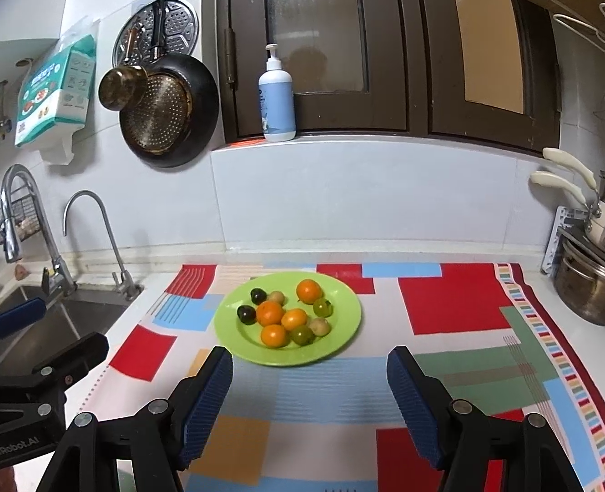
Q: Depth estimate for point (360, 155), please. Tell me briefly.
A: Estimated at 45.8 cm.
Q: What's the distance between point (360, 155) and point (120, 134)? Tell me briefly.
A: Estimated: 49.4 cm.
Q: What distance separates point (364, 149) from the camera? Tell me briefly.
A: Its depth is about 45.2 cm.
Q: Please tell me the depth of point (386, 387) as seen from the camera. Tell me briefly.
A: Its depth is about 28.7 cm.
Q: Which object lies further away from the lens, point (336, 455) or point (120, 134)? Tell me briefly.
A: I'd go with point (120, 134).
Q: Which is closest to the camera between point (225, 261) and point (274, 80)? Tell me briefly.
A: Point (274, 80), it seems.
